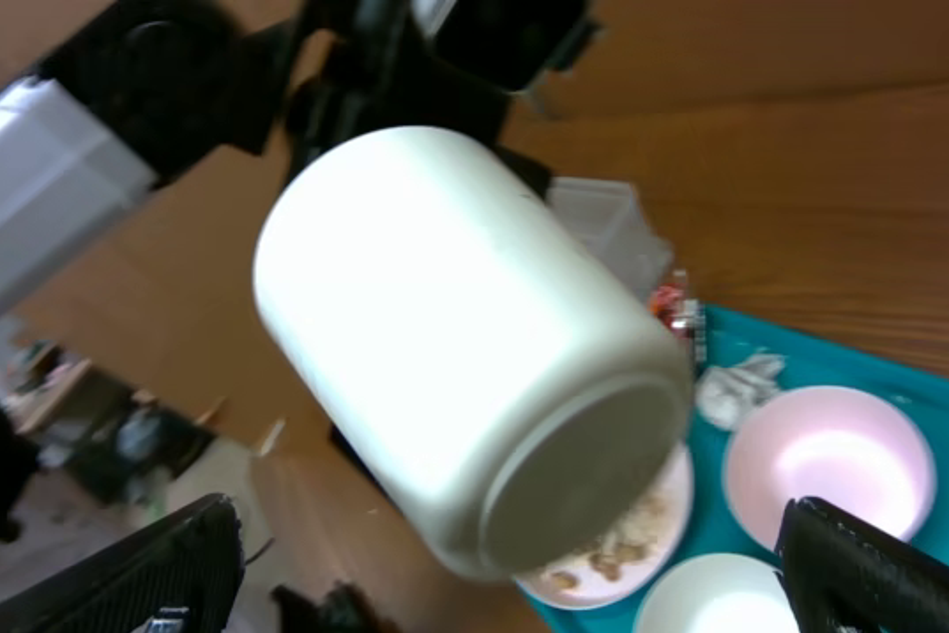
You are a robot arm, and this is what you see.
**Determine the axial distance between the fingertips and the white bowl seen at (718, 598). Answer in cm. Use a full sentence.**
The approach depth from the fingertips to the white bowl seen at (718, 598) is about 18.9 cm.

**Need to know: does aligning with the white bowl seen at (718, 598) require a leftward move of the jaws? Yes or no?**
No.

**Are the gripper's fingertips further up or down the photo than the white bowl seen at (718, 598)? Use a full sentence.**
In the photo, the gripper's fingertips appear further up.

